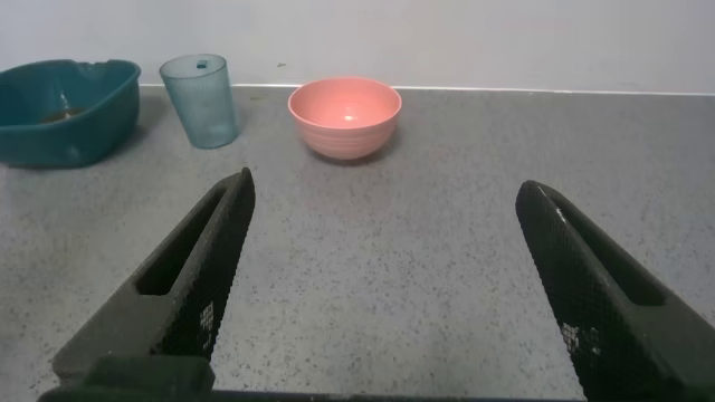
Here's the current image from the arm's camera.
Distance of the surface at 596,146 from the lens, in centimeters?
Approx. 52.1 cm.
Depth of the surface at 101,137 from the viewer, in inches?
Approx. 18.7 in.
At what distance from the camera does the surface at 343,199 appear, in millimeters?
Approx. 438 mm.
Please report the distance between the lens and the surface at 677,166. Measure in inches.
Approx. 19.0 in.
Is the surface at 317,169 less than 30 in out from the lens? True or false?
True.
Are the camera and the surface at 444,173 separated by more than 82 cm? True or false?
False.
